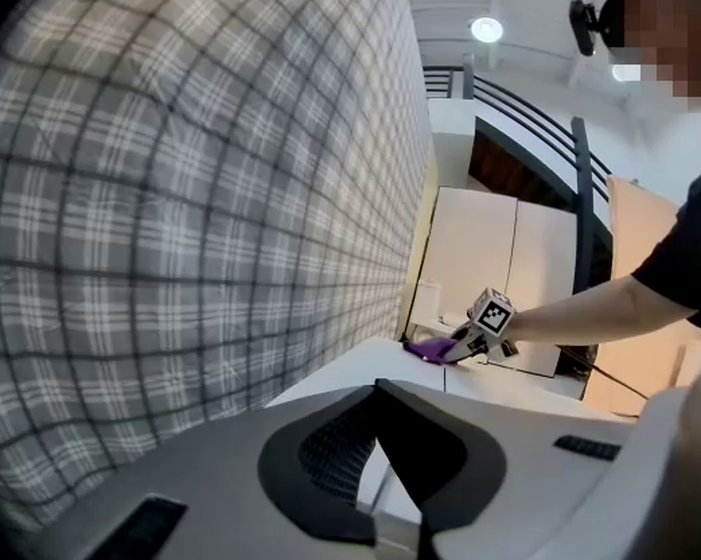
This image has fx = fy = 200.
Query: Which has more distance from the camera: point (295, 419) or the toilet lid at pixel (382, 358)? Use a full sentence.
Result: Of the toilet lid at pixel (382, 358) and point (295, 419), the more distant from the viewpoint is the toilet lid at pixel (382, 358).
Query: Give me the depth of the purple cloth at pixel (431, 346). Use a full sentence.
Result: The purple cloth at pixel (431, 346) is at a depth of 43.1 cm.
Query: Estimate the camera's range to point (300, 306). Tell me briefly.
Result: The depth at point (300, 306) is 37.4 cm.
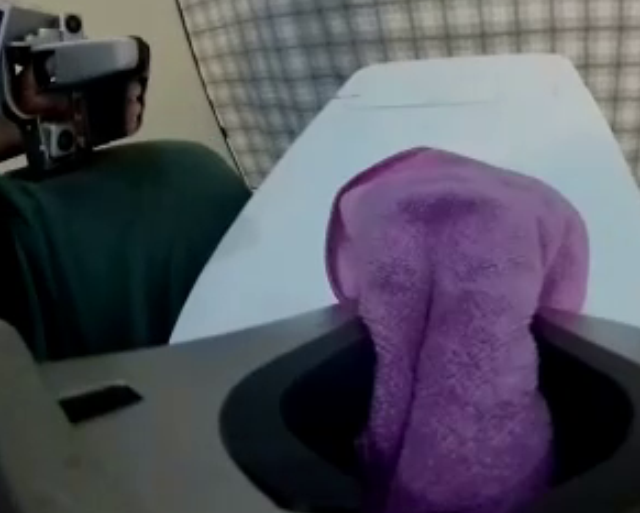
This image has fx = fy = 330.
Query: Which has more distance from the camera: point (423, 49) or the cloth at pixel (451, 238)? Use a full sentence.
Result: Of the cloth at pixel (451, 238) and point (423, 49), the more distant from the viewpoint is point (423, 49).
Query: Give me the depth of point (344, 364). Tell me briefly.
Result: Point (344, 364) is at a depth of 9.0 cm.
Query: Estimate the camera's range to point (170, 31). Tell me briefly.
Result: The depth at point (170, 31) is 92.8 cm.
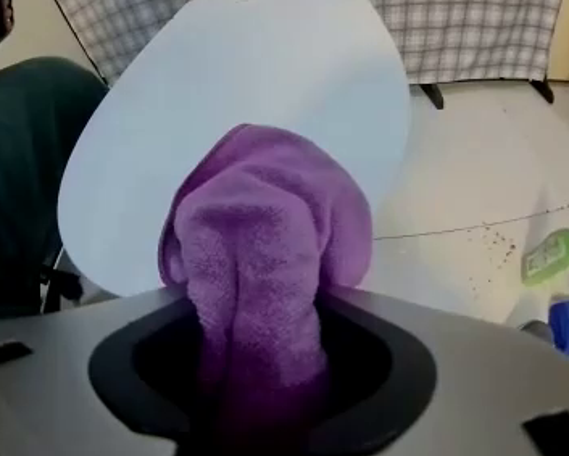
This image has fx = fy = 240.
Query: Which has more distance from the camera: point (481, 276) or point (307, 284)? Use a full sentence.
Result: Of point (307, 284) and point (481, 276), the more distant from the viewpoint is point (481, 276).
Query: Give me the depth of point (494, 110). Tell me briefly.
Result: Point (494, 110) is at a depth of 68.8 cm.
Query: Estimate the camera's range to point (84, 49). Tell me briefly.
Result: The depth at point (84, 49) is 66.6 cm.
